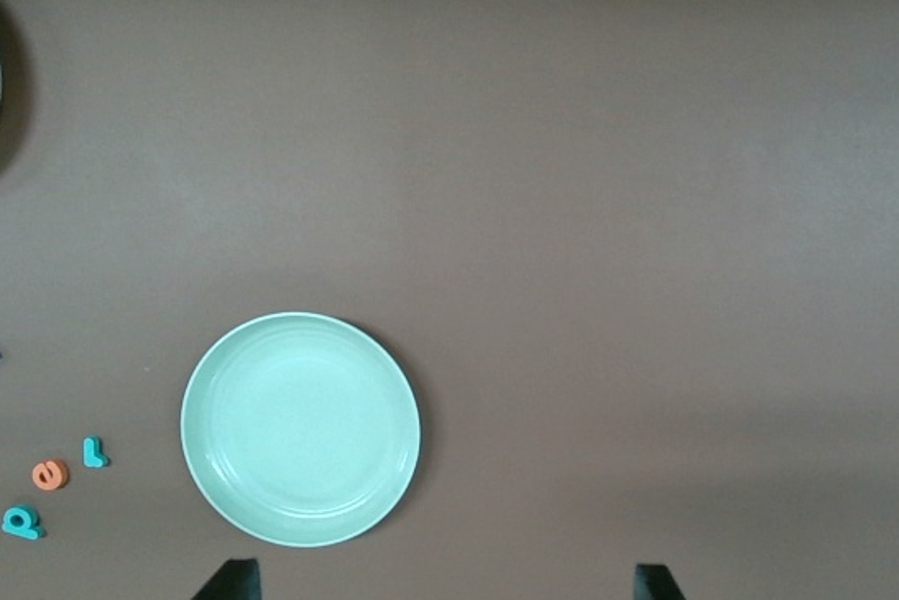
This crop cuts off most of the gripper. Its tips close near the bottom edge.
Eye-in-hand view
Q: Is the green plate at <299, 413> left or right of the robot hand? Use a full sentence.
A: To bring the tool in line with the green plate at <299, 413>, nudge it left.
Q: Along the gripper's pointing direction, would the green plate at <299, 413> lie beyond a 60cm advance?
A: no
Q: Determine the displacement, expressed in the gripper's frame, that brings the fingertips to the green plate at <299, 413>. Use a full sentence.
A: In the gripper's own frame, the offset from the fingertips to the green plate at <299, 413> is 15.3cm to the left, 4.2cm down and 38.0cm forward.
